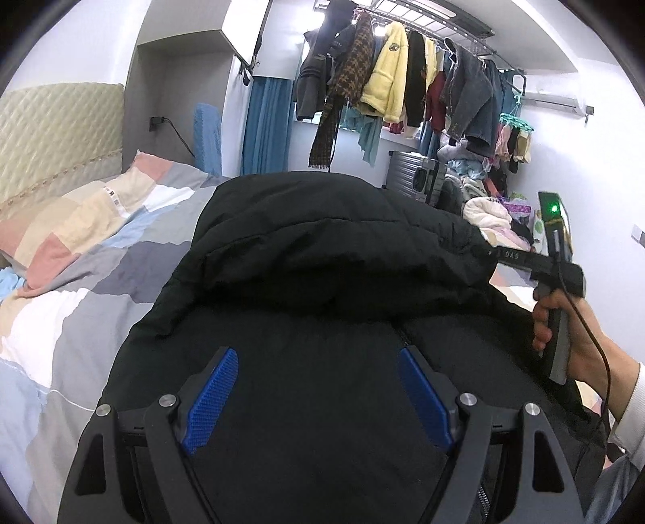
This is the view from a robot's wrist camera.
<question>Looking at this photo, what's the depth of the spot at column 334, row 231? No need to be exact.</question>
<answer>Approx. 9 inches.</answer>
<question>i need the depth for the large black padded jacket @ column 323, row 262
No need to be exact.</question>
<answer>Approx. 9 inches.</answer>
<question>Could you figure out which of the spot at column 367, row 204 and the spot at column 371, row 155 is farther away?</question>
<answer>The spot at column 371, row 155.</answer>
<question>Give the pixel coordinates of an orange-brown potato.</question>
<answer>Not visible.</answer>
